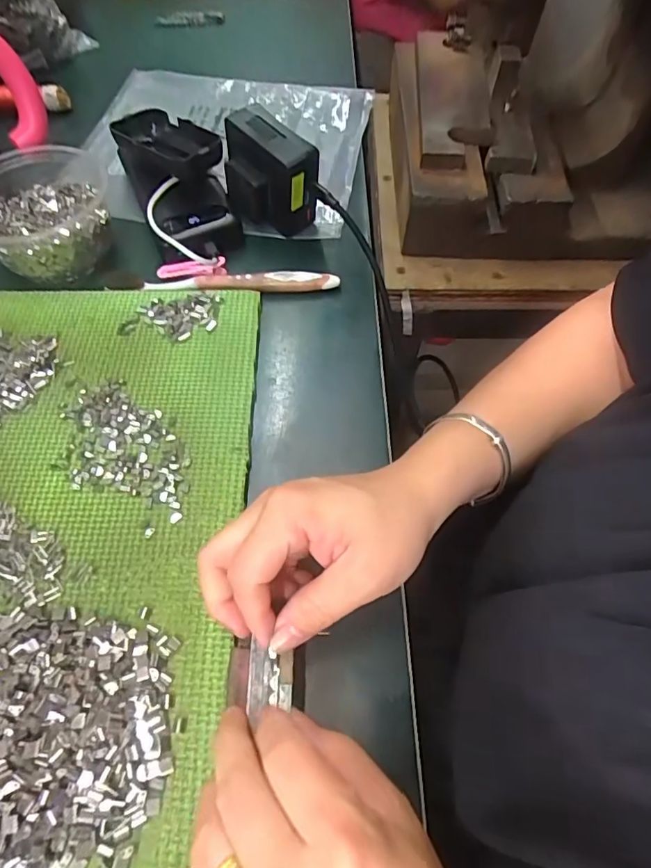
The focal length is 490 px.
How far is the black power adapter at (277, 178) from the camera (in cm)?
40.1
